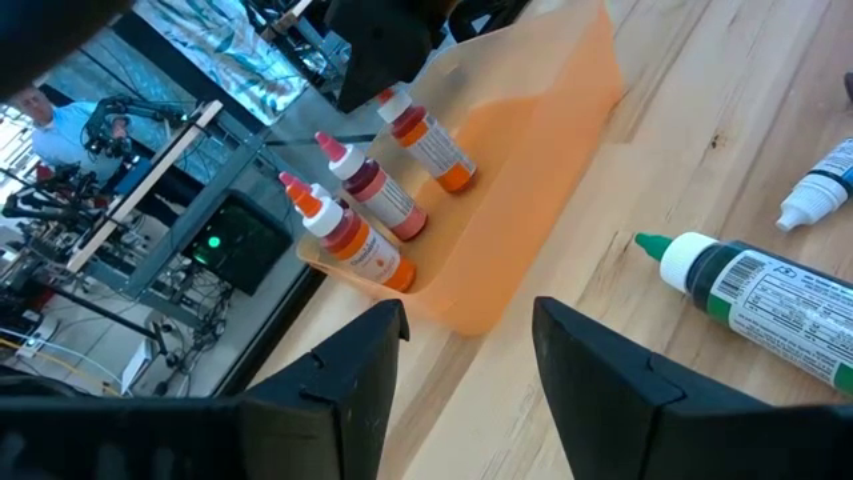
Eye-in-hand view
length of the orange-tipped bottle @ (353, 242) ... 5 in
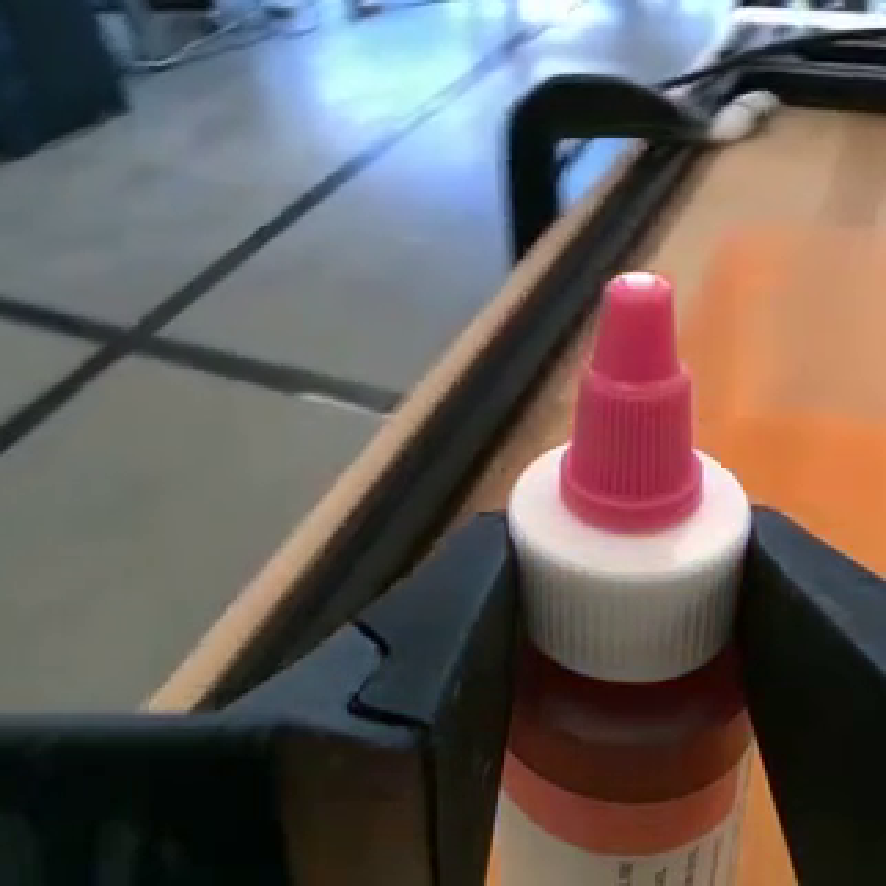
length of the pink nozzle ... 1 in
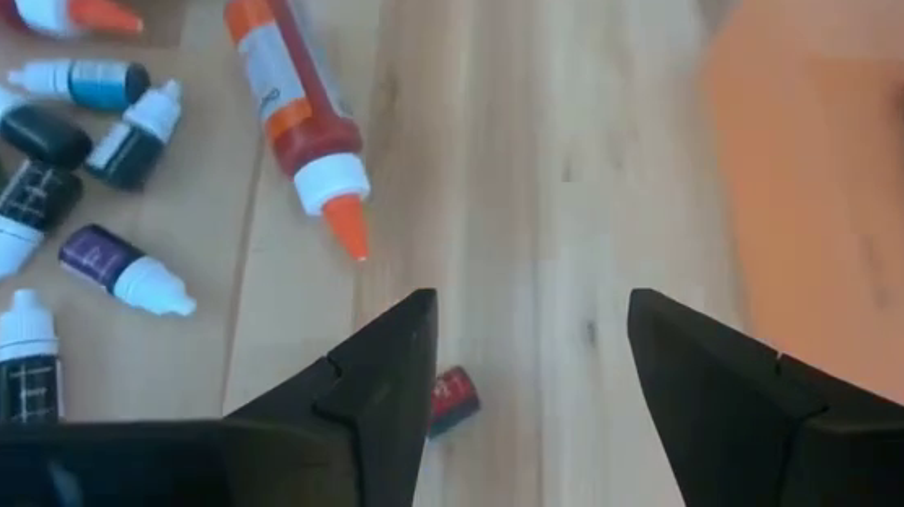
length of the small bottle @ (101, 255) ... 2 in
